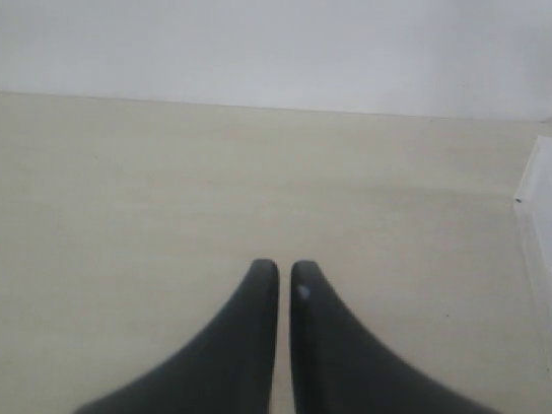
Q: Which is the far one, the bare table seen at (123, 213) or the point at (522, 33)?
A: the point at (522, 33)
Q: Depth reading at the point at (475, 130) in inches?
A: 21.4 in
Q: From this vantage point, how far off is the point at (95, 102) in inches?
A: 22.8 in
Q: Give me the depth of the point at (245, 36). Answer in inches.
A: 19.9 in
